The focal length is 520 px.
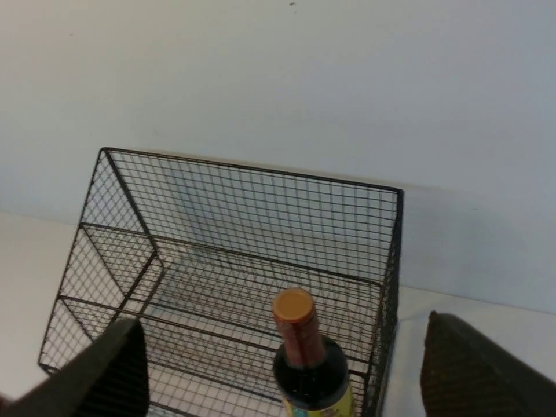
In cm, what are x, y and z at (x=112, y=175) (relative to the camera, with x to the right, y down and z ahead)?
(-23.2, -4.7, 73.2)

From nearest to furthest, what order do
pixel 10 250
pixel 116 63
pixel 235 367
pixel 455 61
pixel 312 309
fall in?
pixel 312 309 → pixel 455 61 → pixel 116 63 → pixel 235 367 → pixel 10 250

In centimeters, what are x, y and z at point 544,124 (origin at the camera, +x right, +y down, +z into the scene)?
(24.7, -7.8, 49.8)

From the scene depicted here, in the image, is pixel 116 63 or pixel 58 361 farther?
pixel 58 361

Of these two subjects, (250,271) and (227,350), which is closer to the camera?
(227,350)

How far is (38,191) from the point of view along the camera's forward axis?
0.878 meters

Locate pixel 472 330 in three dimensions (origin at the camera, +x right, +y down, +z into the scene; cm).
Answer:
(3.9, 2.4, 10.6)

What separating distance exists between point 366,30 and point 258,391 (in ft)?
1.443

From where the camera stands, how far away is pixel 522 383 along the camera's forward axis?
0.277 ft

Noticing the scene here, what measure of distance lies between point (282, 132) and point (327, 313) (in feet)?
0.875

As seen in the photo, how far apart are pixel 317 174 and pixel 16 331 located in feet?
1.676

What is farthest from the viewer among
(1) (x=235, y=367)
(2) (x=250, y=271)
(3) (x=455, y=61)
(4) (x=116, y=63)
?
(2) (x=250, y=271)

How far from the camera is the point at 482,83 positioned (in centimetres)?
48.7

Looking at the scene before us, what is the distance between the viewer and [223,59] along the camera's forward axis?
0.558 meters

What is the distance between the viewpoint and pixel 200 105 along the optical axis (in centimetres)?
61.6

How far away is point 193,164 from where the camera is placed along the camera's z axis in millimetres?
688

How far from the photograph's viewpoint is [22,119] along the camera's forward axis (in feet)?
2.439

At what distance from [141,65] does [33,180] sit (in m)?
0.372

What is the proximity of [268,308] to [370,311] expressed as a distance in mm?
143

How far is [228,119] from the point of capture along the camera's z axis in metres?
0.618

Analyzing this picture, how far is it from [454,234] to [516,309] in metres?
0.154

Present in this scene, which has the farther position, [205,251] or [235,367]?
[205,251]

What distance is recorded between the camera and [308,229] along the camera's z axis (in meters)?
0.709
